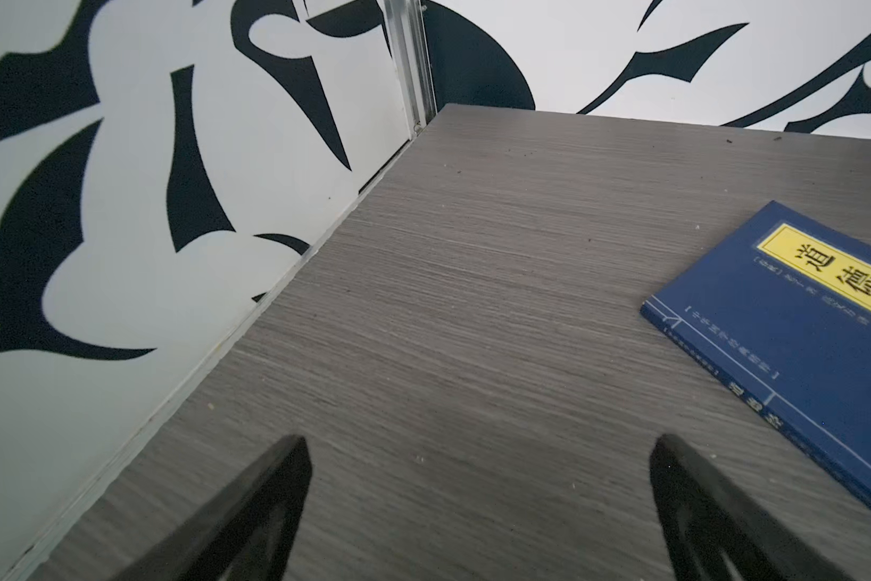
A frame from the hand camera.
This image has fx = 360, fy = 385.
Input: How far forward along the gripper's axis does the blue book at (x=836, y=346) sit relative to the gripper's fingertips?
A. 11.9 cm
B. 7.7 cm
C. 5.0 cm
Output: B
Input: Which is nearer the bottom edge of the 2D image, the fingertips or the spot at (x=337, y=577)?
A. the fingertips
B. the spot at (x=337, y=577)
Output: B
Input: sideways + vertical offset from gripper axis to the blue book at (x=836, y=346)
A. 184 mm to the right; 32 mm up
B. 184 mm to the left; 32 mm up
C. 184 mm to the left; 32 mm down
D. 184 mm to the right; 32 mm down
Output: D
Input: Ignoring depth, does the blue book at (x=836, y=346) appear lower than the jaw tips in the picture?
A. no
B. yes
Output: A
